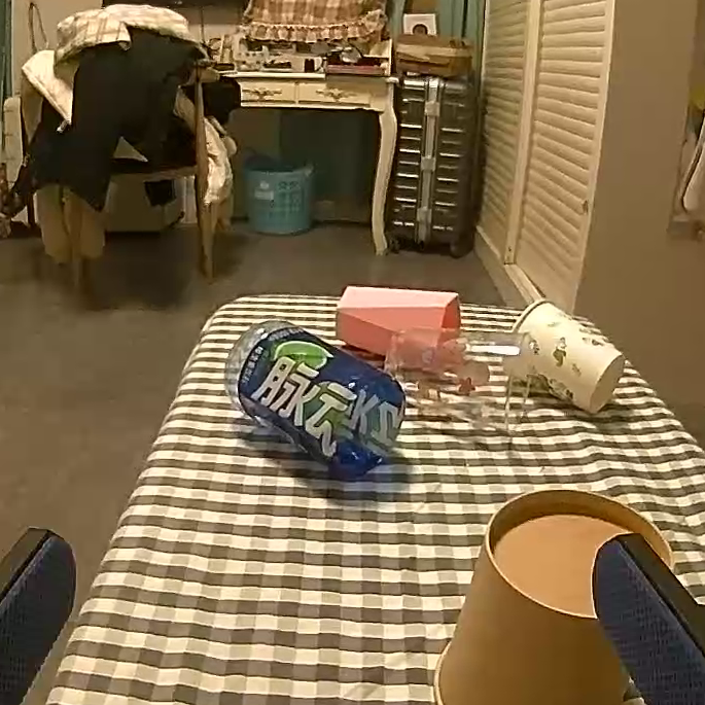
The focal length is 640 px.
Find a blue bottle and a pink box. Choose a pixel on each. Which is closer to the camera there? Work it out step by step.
Blue bottle: at (295, 383), depth ≈ 38.7 cm
Pink box: at (369, 314), depth ≈ 52.5 cm
Compare the depths: 38.7 < 52.5
Closer to the camera: blue bottle
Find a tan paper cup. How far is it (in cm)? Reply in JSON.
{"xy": [530, 680], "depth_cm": 19.7}
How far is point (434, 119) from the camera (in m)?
2.28
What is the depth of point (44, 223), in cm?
200.5
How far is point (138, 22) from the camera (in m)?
1.56
